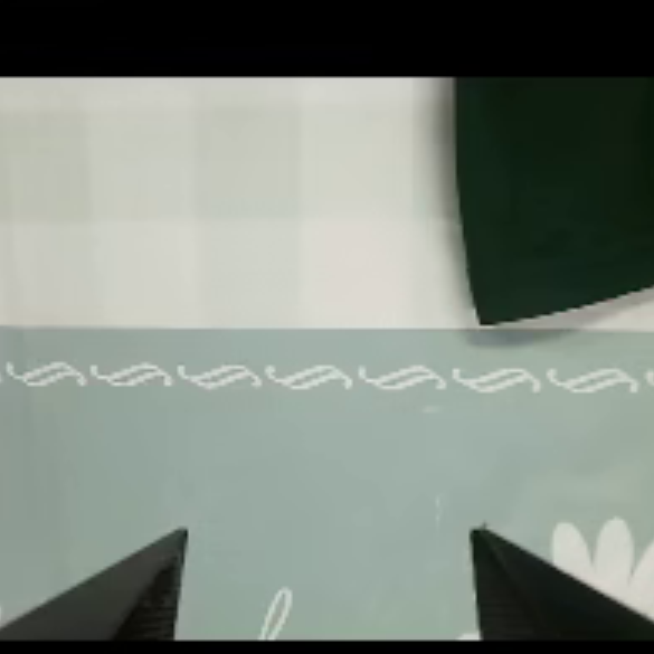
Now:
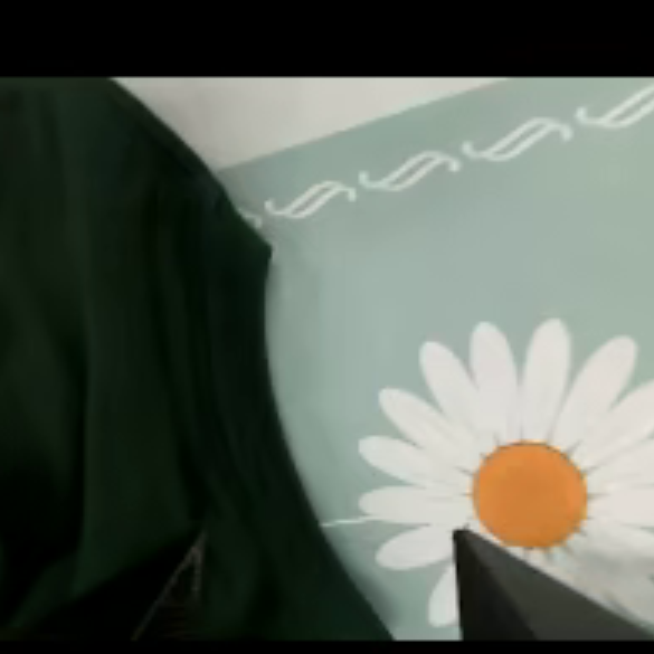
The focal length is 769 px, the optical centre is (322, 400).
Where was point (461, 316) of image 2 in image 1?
[596, 504]
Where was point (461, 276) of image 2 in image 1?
[605, 471]
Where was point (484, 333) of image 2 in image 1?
[612, 522]
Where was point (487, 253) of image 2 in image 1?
[633, 458]
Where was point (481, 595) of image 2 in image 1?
on the gripper
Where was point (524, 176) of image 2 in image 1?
out of view
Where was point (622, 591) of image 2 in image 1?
out of view
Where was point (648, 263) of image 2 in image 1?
out of view
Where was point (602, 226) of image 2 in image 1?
out of view
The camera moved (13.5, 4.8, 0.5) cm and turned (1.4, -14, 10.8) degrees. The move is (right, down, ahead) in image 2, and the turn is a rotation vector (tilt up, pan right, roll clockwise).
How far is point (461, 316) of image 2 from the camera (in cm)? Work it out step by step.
Same point in image 1: (596, 504)
Lens distortion: small
Corrected for the turn = (596, 504) rotated by (-1.4, 14, -10.8) degrees = (853, 459)
Shift in x = 853 − 461 = 392 px
Pixels from centre = 853 − 322 = 531 px
Depth = (focal length × move right − pixels from centre × move ahead) / shift = (769 × 13.5 − 531 × 0.5) / 392 = (10381.5 − 265.5) / 392 = 10116 / 392 = 25.8 cm
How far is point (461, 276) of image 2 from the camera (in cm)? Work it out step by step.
Same point in image 1: (605, 471)
Lens distortion: small
Corrected for the turn = (605, 471) rotated by (-1.4, 14, -10.8) degrees = (856, 420)
Shift in x = 856 − 461 = 395 px
Pixels from centre = 856 − 322 = 534 px
Depth = (focal length × move right − pixels from centre × move ahead) / shift = (769 × 13.5 − 534 × 0.5) / 395 = (10381.5 − 267) / 395 = 10114.5 / 395 = 25.6 cm
